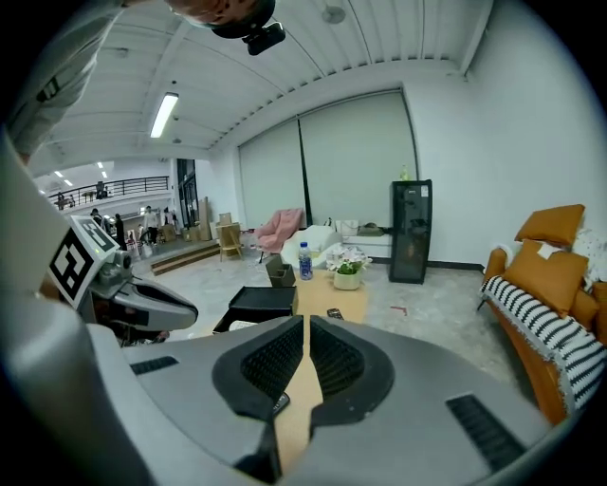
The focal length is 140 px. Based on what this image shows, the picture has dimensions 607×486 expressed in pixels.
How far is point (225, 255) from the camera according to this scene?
3.022 metres

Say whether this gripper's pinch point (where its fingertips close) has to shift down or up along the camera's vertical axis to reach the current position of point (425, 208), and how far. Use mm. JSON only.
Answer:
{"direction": "up", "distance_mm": 399}

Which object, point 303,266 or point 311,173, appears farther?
point 311,173

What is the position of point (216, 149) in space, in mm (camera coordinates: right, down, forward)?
(-2322, -2496, 2978)

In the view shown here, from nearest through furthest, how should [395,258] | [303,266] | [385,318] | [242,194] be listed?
1. [303,266]
2. [385,318]
3. [395,258]
4. [242,194]

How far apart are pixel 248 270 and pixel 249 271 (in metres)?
0.075

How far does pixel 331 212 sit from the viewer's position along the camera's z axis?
230.8 centimetres

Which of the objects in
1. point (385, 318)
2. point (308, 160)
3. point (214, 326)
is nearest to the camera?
point (214, 326)

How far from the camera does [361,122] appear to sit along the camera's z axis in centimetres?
166.4

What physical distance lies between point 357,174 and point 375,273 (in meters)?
1.437

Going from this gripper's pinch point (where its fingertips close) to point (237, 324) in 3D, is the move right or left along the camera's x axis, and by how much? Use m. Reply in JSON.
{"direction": "left", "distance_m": 0.230}

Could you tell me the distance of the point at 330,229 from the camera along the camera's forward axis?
209.3 centimetres

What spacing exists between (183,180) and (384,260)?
8.273 m

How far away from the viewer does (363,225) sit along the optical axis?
1.974 meters

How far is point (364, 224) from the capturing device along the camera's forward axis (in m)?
2.050

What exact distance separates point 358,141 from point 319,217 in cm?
135.7

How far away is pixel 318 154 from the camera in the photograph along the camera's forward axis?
2.138m

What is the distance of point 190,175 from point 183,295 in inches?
232.05

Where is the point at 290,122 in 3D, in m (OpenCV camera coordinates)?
(-0.281, -2.271, 2.184)

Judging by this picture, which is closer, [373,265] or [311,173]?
[373,265]

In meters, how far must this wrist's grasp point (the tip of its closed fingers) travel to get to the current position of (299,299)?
0.546

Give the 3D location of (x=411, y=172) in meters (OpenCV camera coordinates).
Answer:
(1.414, -0.981, 1.552)

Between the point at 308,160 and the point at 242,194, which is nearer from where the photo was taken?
the point at 308,160

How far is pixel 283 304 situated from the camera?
48.5cm

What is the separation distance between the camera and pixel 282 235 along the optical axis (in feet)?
6.850

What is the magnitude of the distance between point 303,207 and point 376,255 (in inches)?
57.36

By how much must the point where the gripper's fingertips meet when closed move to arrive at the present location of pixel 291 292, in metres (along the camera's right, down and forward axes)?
(-0.049, 0.136, 0.445)
